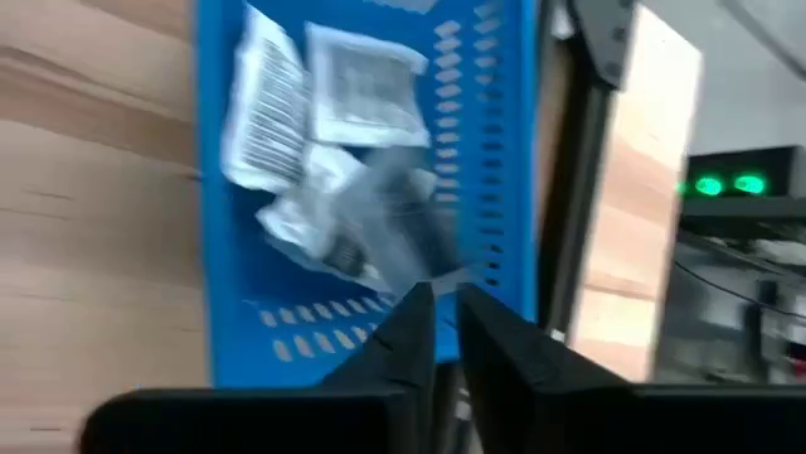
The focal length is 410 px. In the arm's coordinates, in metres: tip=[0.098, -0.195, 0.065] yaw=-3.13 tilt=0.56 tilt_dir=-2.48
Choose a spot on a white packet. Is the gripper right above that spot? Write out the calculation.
White packet: pixel (272, 150)
Where the gripper would land: (379, 273)
Gap right in the image ≈ -0.041 m
Gap up in the image ≈ 0.041 m
Image right, in the arm's axes = (cos(yaw), sin(yaw)) = (cos(-3.13), sin(-3.13)) = (-1.000, -0.012)
Image up, in the arm's axes = (-sin(yaw), cos(yaw)) = (0.012, -1.000)
Move = gap right × image right + gap up × image up = -0.041 × (-1.000, -0.012) + 0.041 × (0.012, -1.000) = (0.041, -0.041) m
Target = tip + move = (0.098, -0.195) + (0.041, -0.041) = (0.139, -0.236) m
Distance to move = √(0.041² + (-0.041)²) = 0.058 m
Lined up (within 0.02 m)? 0.058 ≥ 0.02, so no
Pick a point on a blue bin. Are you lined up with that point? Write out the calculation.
Blue bin: pixel (476, 46)
Where the gripper would land: (379, 273)
Gap right in the image ≈ 0.041 m
Gap up in the image ≈ 0.092 m
Image right, in the arm's axes = (cos(yaw), sin(yaw)) = (cos(-3.13), sin(-3.13)) = (-1.000, -0.012)
Image up, in the arm's axes = (-sin(yaw), cos(yaw)) = (0.012, -1.000)
Move = gap right × image right + gap up × image up = 0.041 × (-1.000, -0.012) + 0.092 × (0.012, -1.000) = (-0.040, -0.092) m
Target = tip + move = (0.098, -0.195) + (-0.040, -0.092) = (0.058, -0.287) m
Distance to move = √((-0.040)² + (-0.092)²) = 0.100 m
Lined up (within 0.02 m)? 0.100 ≥ 0.02, so no
